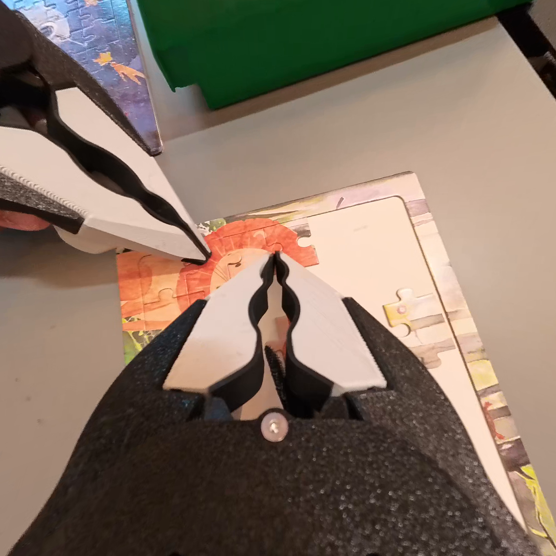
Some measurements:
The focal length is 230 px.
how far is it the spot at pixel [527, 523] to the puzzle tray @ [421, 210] Roughly 17.5cm
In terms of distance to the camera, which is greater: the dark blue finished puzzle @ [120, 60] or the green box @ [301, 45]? The dark blue finished puzzle
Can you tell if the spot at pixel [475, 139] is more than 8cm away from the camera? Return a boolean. True
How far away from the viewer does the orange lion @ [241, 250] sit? Roughly 16.2cm
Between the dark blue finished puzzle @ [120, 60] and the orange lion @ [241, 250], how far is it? Roughly 20.5cm
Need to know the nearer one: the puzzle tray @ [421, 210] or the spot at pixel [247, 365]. The spot at pixel [247, 365]
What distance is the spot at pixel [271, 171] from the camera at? Roughly 17.2cm
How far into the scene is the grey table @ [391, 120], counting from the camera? Roughly 17.1cm
